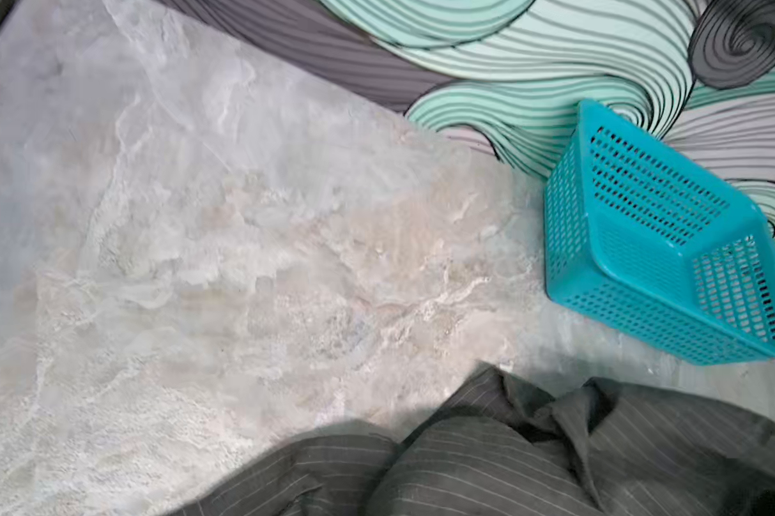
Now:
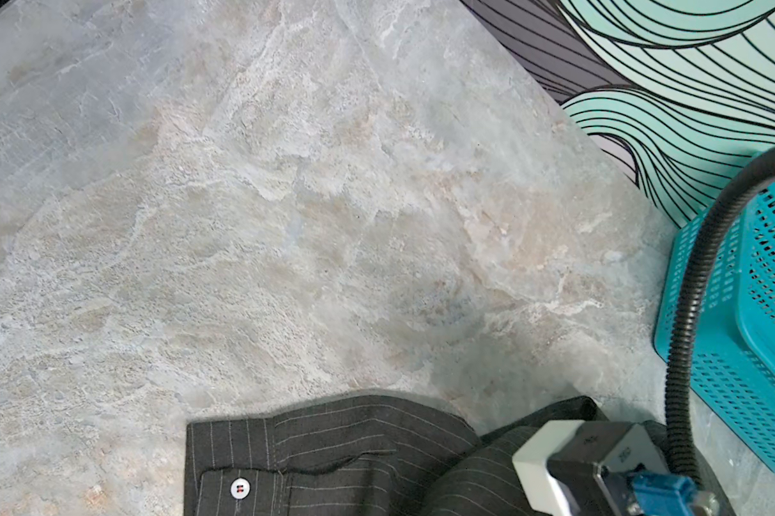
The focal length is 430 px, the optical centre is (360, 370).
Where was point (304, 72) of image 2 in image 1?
[155, 183]
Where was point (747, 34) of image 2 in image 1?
[531, 11]
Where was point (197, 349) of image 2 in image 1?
[123, 464]
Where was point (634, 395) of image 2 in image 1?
[541, 347]
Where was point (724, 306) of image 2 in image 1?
[585, 247]
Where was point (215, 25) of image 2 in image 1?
[62, 176]
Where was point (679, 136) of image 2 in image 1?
[515, 106]
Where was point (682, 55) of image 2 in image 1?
[487, 42]
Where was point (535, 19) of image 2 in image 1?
[355, 53]
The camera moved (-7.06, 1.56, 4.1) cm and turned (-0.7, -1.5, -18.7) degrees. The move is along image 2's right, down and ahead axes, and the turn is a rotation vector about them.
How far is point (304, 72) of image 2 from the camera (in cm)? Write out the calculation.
In image 1: (155, 183)
Lens distortion: small, but non-square pixels can throw off triangulation
Depth by eye ≈ 36.0 cm
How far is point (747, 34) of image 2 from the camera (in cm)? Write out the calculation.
In image 1: (531, 11)
Lens distortion: small, but non-square pixels can throw off triangulation
Depth by eye ≈ 42.7 cm
